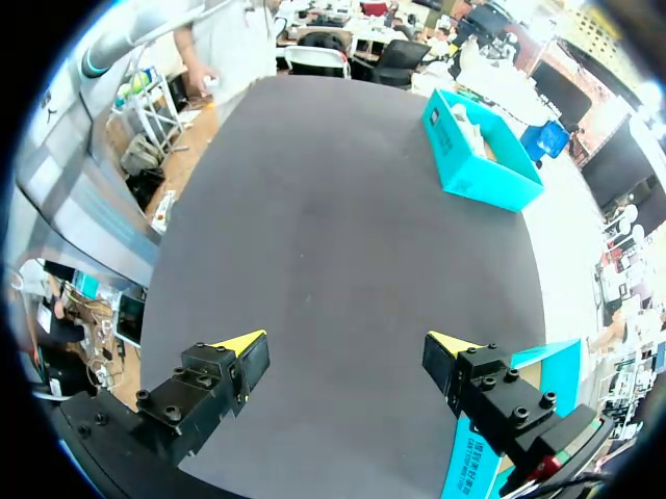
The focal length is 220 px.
the surface at <358, 284> observed depth (mm)	384
depth at the surface at <476, 87> (mm)	2365
the surface at <369, 329> depth from viewpoint (mm)	356
estimated depth of the surface at <357, 334> (mm)	351
